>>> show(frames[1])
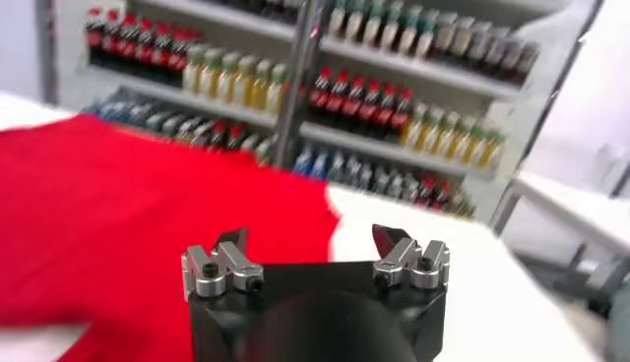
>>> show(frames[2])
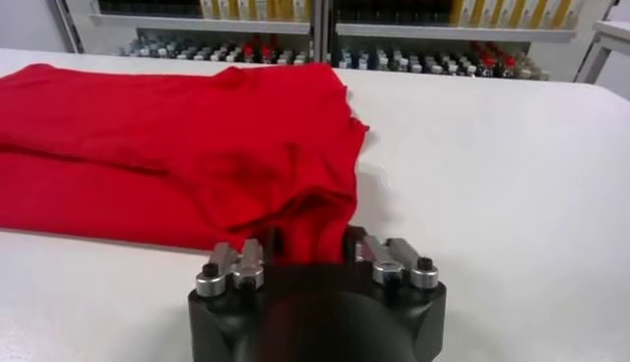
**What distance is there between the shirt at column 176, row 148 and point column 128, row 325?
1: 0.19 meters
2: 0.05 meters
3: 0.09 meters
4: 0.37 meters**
1

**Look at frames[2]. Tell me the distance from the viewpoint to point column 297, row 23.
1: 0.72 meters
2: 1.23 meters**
2

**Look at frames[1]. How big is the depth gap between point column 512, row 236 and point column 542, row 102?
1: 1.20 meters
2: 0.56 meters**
2

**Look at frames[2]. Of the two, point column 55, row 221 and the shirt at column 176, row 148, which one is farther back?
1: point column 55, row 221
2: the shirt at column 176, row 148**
2

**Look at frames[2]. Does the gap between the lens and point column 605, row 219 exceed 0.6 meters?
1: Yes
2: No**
2

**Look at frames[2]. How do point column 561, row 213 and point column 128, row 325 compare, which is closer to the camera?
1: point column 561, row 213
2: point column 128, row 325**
2

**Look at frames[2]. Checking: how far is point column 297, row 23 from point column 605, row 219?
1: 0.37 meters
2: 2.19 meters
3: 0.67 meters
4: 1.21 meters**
4

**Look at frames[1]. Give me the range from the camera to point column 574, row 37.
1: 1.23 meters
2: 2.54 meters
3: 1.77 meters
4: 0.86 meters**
1

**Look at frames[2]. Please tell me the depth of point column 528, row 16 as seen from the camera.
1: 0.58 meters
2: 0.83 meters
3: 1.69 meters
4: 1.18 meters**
4

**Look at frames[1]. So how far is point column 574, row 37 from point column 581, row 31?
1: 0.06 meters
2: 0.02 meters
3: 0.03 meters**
3

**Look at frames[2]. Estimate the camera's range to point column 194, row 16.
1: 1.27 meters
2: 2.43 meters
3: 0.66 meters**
1

